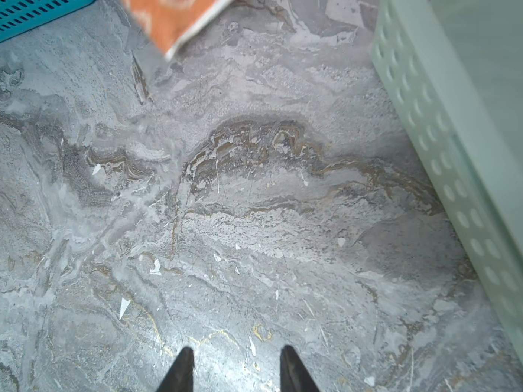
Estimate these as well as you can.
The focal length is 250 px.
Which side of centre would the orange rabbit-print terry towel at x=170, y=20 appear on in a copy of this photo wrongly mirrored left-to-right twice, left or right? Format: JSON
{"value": "left"}
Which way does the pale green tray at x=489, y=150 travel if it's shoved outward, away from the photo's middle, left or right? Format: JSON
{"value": "right"}
